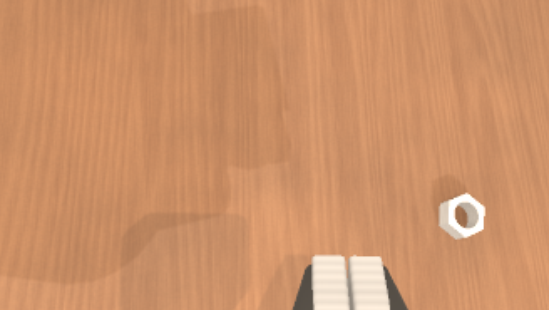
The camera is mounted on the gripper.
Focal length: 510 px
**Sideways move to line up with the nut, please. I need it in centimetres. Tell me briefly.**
Close to 4.7 cm to the right.

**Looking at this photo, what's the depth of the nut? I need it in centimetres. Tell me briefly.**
I'd say 17.4 cm.

